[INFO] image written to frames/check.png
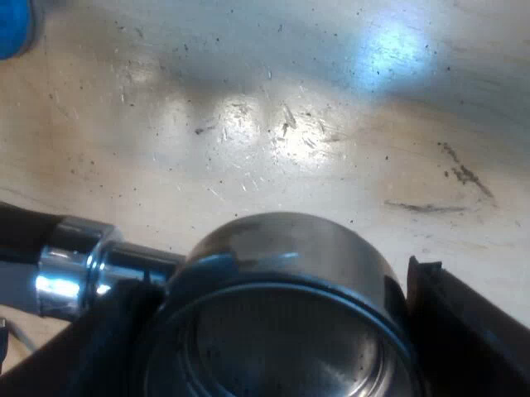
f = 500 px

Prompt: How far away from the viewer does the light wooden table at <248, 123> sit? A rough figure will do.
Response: 26 centimetres

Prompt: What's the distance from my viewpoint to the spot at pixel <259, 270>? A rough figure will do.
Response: 10 centimetres

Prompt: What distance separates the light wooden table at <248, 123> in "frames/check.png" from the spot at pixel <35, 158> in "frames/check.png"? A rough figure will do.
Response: 15 centimetres

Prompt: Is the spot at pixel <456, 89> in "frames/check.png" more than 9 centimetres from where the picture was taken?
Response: yes

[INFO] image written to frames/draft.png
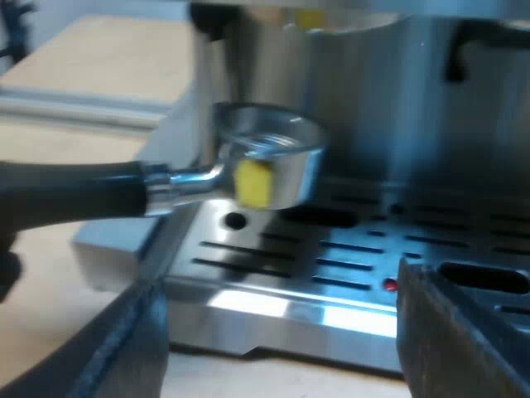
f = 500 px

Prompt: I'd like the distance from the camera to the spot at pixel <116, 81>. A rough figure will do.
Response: 62 centimetres

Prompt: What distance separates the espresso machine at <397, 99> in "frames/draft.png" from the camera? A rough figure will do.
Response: 34 centimetres

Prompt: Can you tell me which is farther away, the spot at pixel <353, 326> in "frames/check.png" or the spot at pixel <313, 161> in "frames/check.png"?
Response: the spot at pixel <313, 161> in "frames/check.png"

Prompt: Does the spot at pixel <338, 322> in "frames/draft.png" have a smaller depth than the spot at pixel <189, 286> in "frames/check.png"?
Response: no

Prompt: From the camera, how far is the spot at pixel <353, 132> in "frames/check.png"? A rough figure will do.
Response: 24 centimetres

